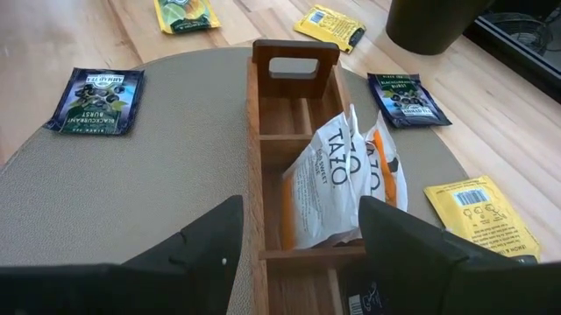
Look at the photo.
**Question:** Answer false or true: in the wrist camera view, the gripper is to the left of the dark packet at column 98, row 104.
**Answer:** false

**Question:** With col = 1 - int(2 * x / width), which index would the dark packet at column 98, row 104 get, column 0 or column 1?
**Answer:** column 1

